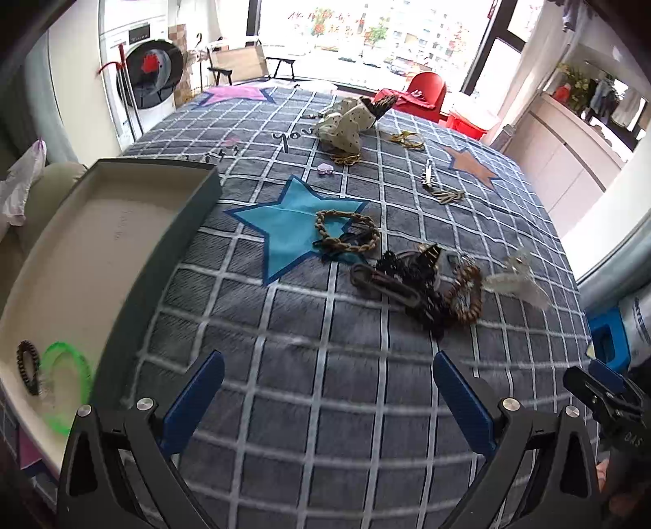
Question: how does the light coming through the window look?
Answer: very bright, nearly blown out

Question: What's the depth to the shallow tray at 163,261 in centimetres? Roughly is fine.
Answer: 16 cm.

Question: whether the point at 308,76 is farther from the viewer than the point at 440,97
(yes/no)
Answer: Yes.

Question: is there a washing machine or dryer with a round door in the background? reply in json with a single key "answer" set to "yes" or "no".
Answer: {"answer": "yes"}

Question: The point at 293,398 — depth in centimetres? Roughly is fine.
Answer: 15 cm.

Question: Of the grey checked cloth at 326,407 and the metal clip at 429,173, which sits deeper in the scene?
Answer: The metal clip.

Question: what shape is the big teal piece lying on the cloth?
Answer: it's a five-pointed star.

